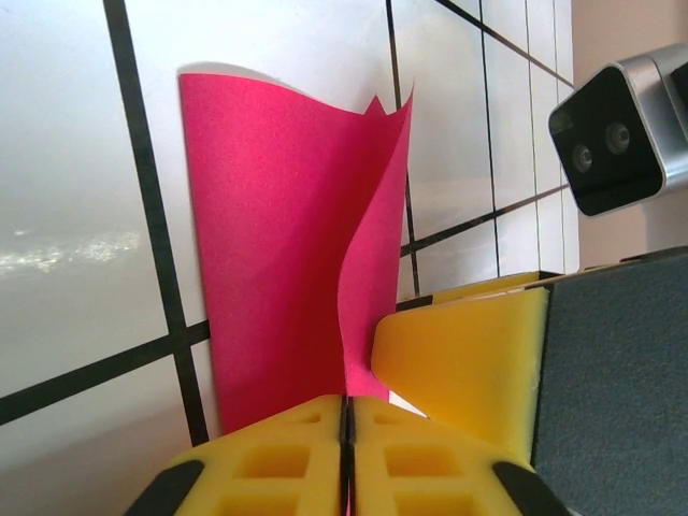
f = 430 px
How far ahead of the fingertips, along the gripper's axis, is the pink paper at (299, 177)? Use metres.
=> 0.039
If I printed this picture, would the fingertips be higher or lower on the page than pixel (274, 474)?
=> higher
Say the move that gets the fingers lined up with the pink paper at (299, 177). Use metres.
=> 0.013 left and 0.043 up
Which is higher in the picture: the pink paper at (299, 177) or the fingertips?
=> the pink paper at (299, 177)
